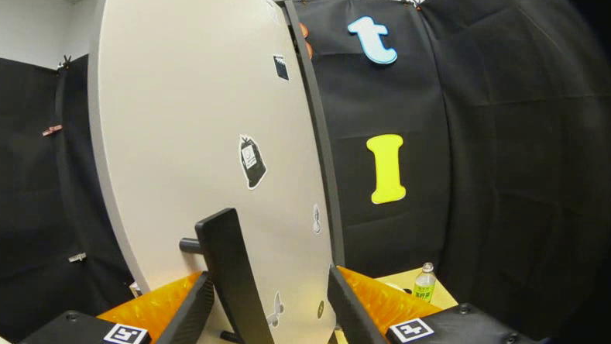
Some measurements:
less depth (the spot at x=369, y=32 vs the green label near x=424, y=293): The green label near x=424, y=293
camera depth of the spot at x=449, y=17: 78.9cm
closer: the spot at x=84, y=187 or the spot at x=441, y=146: The spot at x=84, y=187
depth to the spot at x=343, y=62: 97.6cm
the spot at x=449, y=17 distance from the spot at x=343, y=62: 60.1cm
